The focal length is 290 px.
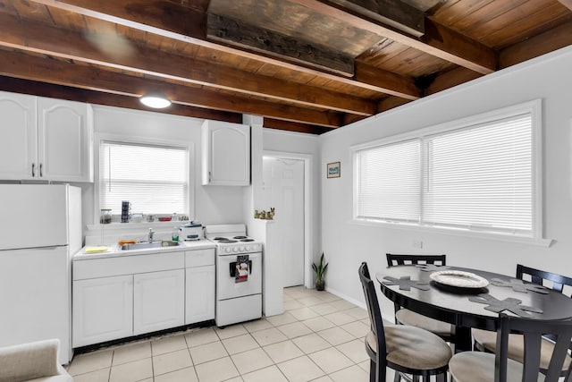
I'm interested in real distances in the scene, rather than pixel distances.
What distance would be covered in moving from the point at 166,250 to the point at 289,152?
2349 mm

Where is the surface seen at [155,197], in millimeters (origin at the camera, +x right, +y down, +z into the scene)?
(-1688, 81, 3678)

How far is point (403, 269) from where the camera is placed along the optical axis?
2.32 metres

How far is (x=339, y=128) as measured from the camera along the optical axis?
4.37 meters

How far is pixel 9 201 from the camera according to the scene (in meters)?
2.38

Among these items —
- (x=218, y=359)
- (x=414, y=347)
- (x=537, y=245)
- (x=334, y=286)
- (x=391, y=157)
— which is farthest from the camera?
(x=334, y=286)

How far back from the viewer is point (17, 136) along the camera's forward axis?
2.64m

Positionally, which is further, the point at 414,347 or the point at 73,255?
the point at 73,255

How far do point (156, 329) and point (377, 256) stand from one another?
8.85 feet

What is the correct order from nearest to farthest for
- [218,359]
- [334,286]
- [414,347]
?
[414,347], [218,359], [334,286]

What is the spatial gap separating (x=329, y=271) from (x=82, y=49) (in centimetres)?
407

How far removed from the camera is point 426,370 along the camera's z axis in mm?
1554

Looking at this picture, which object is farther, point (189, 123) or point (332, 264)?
point (332, 264)

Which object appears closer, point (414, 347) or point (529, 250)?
point (414, 347)

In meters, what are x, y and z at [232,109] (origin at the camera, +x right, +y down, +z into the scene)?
(-0.67, -1.02, 3.58)

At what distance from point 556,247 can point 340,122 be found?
9.59ft

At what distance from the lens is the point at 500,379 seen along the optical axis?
1.26m

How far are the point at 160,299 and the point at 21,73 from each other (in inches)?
98.2

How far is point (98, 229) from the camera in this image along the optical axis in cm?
331

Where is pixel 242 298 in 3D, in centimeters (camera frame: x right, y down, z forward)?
(-52, 129, 343)

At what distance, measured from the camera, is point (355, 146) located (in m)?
4.04

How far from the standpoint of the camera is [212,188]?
4.00 meters

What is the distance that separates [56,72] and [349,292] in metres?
4.29
